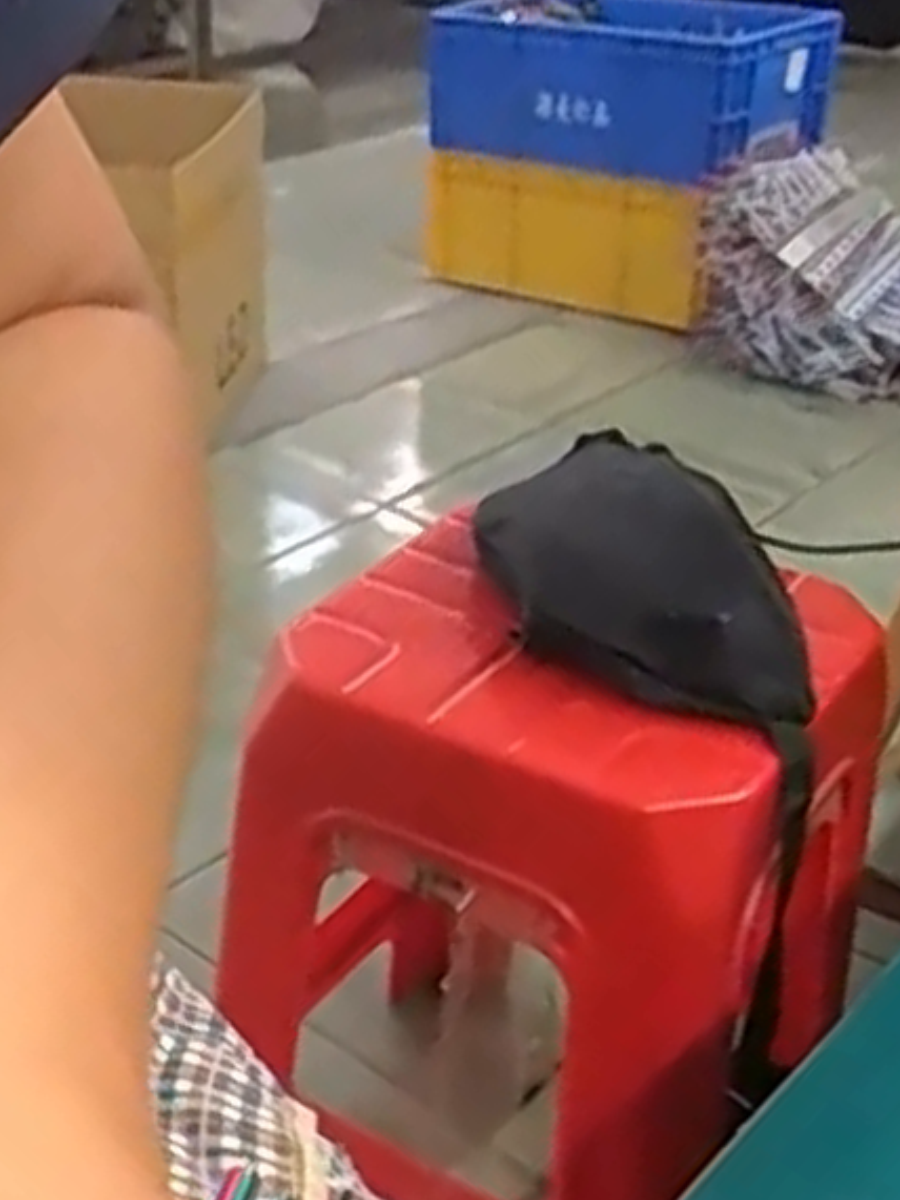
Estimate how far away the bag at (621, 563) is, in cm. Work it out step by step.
Edge pixels: (583, 435), (768, 732)
Real size ≈ 19.3 cm
Size in the image = √((768 − 583)² + (732 − 435)²) = 350 px
Focal length ≈ 1520 px
Distance = focal length × real size ÷ size in the image = 1520 × 19.3 ÷ 350 = 83.8 cm
